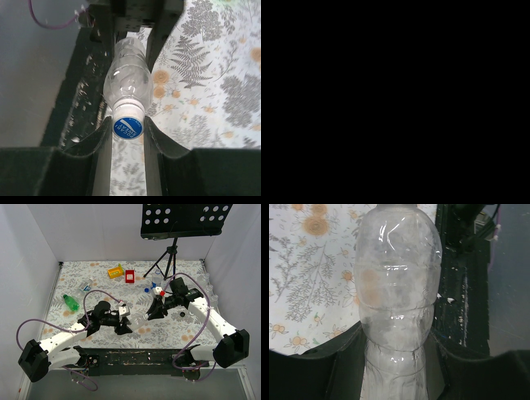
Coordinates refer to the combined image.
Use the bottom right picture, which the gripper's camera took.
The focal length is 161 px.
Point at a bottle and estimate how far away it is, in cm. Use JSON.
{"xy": [395, 302], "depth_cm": 9.4}
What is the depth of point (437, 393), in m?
0.089
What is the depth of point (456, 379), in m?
0.061
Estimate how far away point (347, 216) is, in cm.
32.3
